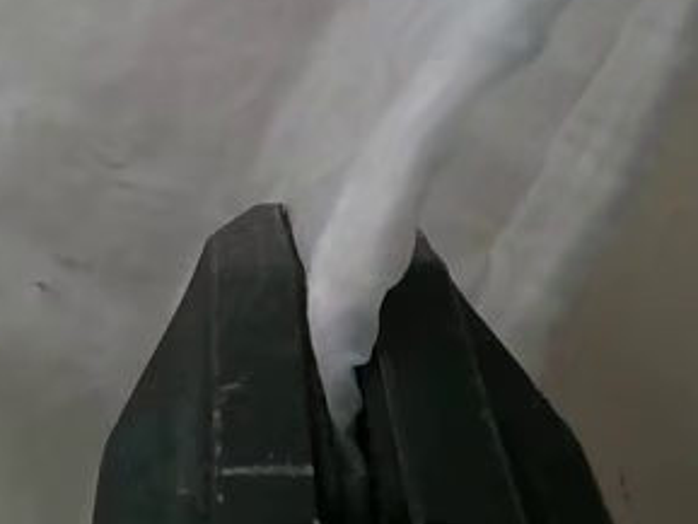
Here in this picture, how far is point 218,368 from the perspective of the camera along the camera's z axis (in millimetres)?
65

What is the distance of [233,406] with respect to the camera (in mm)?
63

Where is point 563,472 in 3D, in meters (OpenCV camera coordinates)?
(0.013, 0.013, 0.064)

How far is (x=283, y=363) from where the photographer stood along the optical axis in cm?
6.6

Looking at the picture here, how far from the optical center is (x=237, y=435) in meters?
0.062

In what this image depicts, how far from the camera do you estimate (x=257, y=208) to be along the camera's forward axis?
81mm

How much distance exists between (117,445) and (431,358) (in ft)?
0.072

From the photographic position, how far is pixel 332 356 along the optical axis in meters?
0.068

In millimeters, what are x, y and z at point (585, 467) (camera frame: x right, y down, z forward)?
(15, 13, 65)

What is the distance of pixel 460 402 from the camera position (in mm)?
65

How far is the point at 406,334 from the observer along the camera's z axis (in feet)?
0.224

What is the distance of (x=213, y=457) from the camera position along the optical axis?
0.199ft

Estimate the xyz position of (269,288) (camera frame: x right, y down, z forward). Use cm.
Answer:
(-0.6, 0.2, 7.1)

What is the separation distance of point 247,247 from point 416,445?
0.022m
